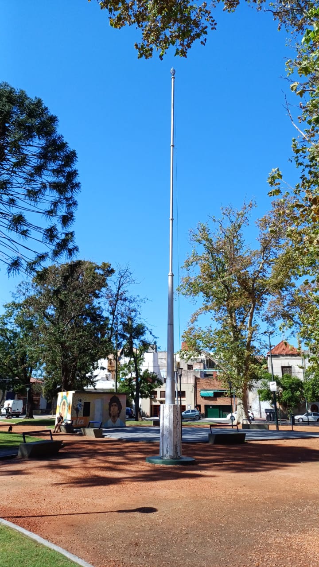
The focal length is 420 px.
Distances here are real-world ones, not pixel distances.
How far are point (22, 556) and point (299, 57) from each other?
12781mm

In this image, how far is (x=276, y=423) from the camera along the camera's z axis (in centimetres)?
2886

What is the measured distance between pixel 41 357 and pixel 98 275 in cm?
967

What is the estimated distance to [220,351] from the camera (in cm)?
3005

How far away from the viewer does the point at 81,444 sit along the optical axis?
17.8 metres

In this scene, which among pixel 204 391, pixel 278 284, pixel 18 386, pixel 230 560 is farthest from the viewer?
pixel 204 391

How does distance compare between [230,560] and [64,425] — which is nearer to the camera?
[230,560]

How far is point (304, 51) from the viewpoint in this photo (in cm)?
1051

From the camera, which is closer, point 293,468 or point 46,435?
point 293,468

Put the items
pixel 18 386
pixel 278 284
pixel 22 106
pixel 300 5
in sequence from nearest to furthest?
1. pixel 300 5
2. pixel 22 106
3. pixel 278 284
4. pixel 18 386

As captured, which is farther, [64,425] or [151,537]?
[64,425]

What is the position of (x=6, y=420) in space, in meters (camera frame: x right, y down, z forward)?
(-15.69, 14.01, 42.66)

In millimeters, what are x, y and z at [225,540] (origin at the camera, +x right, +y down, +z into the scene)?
(874, 3395, 5492)

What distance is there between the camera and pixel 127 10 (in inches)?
399

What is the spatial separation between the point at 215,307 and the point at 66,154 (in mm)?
16845

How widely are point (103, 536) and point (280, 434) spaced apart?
2090cm

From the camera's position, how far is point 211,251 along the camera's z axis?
1252 inches

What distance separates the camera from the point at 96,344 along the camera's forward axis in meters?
32.0

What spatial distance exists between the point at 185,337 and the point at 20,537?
1045 inches

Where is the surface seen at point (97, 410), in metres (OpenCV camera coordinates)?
(-4.45, 9.07, 29.72)

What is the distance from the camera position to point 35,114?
1706cm

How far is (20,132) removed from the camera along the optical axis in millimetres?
15719

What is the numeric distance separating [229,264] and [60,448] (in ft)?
63.5
